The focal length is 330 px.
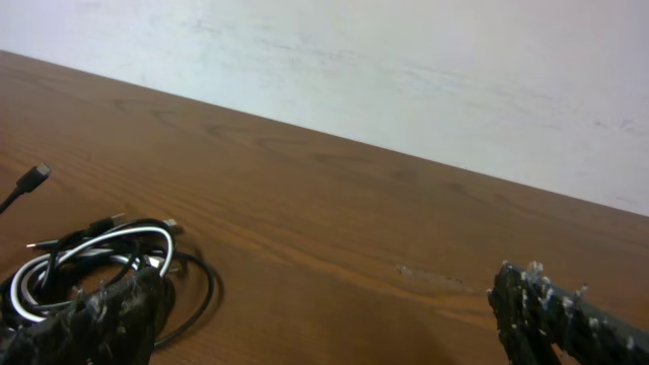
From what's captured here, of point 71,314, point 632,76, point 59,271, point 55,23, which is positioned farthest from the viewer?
point 55,23

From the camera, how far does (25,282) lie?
0.764 ft

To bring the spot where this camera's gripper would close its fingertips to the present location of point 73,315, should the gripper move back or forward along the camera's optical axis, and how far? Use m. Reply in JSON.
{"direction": "back", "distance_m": 0.028}

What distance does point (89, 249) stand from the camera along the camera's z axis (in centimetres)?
27.6

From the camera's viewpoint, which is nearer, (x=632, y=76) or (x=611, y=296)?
(x=611, y=296)

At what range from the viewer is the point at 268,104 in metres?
0.636

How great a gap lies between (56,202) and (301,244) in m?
0.271

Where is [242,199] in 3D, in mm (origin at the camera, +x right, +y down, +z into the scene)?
(-99, 23, 413)

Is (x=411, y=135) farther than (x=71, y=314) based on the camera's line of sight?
Yes

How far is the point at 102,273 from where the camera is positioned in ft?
0.936

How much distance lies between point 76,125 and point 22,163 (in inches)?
4.81

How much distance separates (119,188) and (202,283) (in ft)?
0.614

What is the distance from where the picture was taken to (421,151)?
23.72 inches

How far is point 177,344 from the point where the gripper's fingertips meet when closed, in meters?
0.207

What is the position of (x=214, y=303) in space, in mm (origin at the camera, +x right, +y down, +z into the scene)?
(-92, 105, 281)

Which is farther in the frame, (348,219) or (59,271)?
(348,219)

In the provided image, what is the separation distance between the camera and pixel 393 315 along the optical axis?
11.79 inches

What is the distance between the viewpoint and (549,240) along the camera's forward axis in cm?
44.1

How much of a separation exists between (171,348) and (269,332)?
7.3cm

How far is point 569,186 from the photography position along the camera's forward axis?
565mm

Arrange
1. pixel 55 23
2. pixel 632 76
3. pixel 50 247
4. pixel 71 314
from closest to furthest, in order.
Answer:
pixel 71 314, pixel 50 247, pixel 632 76, pixel 55 23

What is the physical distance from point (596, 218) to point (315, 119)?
492 mm

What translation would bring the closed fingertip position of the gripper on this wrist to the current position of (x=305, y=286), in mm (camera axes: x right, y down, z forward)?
(-15, 65, 218)

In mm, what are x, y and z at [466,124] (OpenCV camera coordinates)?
(249, -98, 562)

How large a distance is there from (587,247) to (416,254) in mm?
261

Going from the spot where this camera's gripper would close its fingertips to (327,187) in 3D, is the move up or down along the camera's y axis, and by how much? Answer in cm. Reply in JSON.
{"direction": "up", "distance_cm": 2.6}

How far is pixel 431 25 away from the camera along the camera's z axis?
50.8 centimetres
